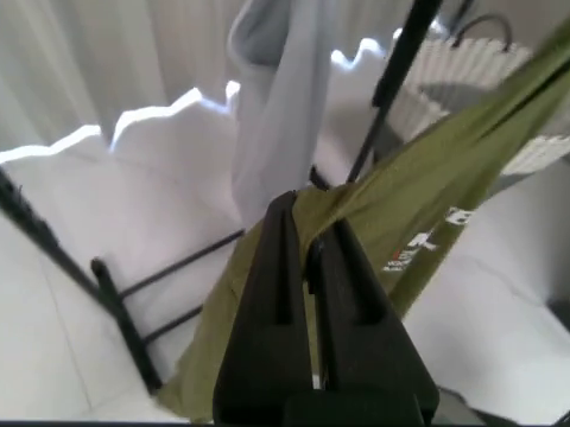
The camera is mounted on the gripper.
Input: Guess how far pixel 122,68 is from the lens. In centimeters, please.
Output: 116.4cm
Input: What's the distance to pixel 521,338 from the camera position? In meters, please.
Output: 1.121m
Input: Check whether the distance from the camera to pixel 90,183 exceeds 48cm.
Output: yes
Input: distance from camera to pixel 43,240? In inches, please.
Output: 21.3in
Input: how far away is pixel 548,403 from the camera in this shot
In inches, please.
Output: 40.7in
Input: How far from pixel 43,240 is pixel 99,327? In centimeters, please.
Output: 52.7cm
